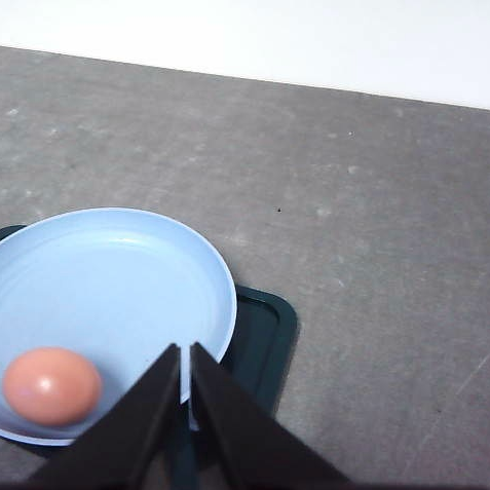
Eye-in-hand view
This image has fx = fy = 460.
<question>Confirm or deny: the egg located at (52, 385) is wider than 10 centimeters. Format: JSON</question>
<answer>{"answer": false}</answer>
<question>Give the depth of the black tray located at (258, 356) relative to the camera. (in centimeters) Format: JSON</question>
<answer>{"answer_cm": 31.3}</answer>
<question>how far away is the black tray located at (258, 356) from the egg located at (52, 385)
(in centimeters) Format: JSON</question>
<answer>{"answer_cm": 13.5}</answer>
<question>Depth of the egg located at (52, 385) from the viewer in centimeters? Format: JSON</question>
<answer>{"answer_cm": 25.5}</answer>
